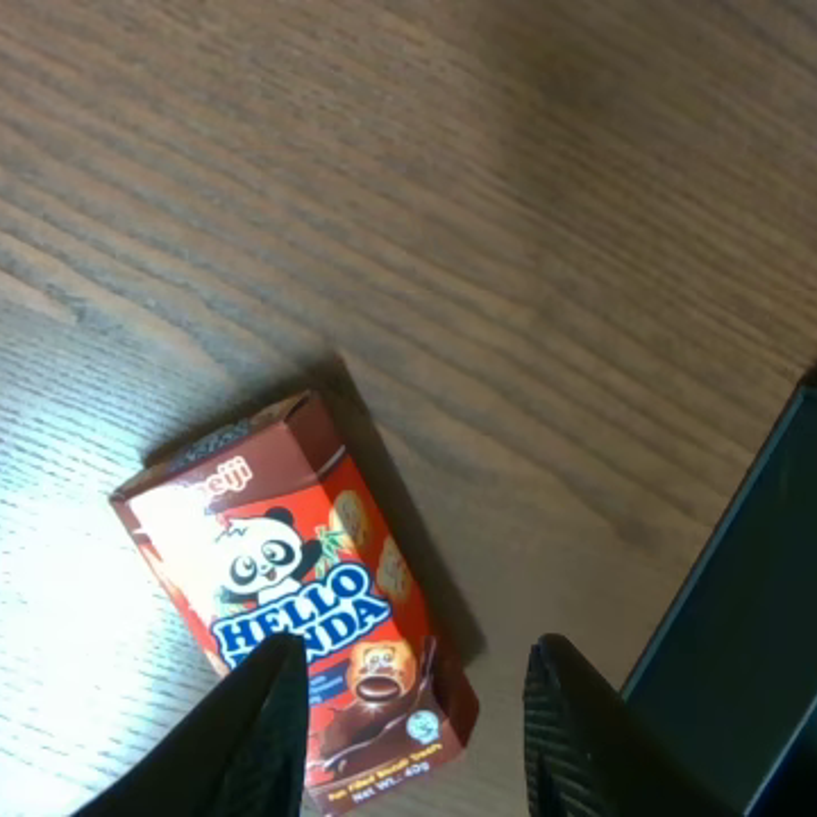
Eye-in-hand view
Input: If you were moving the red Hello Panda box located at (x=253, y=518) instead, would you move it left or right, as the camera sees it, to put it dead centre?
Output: Right.
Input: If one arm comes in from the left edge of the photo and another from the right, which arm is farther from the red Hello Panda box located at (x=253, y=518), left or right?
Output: Right.
